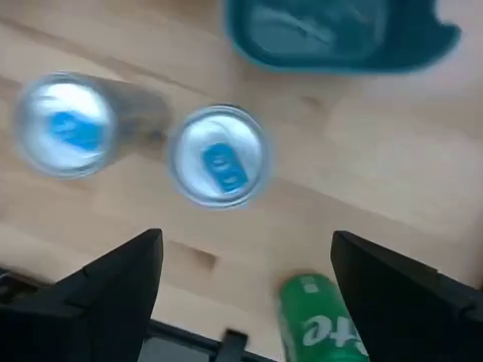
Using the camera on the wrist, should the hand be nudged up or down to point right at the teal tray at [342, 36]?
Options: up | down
up
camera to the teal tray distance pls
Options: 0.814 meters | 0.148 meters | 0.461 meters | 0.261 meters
0.261 meters
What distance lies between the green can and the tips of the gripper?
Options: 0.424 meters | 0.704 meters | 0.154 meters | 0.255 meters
0.154 meters
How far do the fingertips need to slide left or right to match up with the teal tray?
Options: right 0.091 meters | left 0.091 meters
right 0.091 meters
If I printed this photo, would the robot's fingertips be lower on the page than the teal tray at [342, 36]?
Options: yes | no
yes
